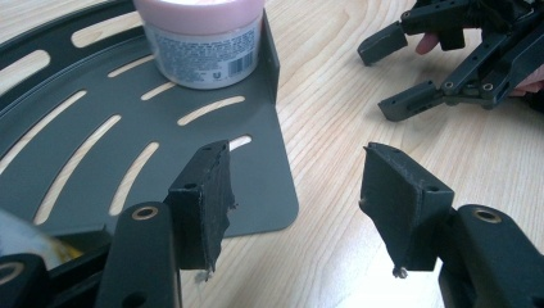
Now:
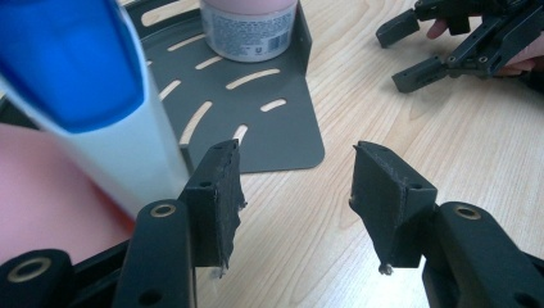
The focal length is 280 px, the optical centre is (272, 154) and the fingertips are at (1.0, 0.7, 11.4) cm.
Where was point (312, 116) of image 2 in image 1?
[283, 157]
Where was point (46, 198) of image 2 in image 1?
out of view
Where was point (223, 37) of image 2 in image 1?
[172, 61]
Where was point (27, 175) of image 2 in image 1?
out of view
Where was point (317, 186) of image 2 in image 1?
[295, 242]
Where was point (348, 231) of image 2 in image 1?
out of view
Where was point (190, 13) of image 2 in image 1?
[136, 30]
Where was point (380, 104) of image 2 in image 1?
[365, 136]
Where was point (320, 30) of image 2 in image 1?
[293, 45]
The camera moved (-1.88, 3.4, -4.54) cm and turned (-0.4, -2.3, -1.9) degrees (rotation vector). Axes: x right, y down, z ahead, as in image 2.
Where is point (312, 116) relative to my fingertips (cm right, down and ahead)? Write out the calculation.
Match in image 1: (283, 157)
Lens distortion: small
Without the rotation = (283, 157) rotated by (0.4, 2.3, 1.9) degrees = (294, 156)
Shift in y = 156 − 116 = 40 px
Pixels from centre = 156 − 154 = 2 px
Depth = (focal length × move down − pixels from centre × move ahead) ÷ shift = (280 × 3.4 − 2 × (-4.54)) ÷ 40 = (952 − (-9.08)) ÷ 40 = 961.08 ÷ 40 = 24.0 cm
Right of the camera = (x − centre x) × depth ÷ focal length = (312 − 272) × 24.0 ÷ 280 = 3.4 cm
Down from the camera = (y − centre y) × depth ÷ focal length = (116 − 154) × 24.0 ÷ 280 = -3.3 cm
From the fingertips = (right, down, depth) − fingertips = (3.4, -3.3, 24.0) − (1.0, 0.7, 11.4) = (2.4, -4.0, 12.6) cm
Between the fingers? no
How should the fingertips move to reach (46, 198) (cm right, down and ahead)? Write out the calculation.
Match in image 1: out of view, so can't triangulate
Depth ≈ 9.7 cm
Right of the camera = (x − centre x) × depth ÷ focal length = (46 − 272) × 9.7 ÷ 280 = -7.8 cm
Down from the camera = (y − centre y) × depth ÷ focal length = (198 − 154) × 9.7 ÷ 280 = 1.5 cm
From the fingertips = (right, down, depth) − fingertips = (-7.8, 1.5, 9.7) − (1.0, 0.7, 11.4) = (-8.8, 0.8, -1.7) cm
Between the fingers? no
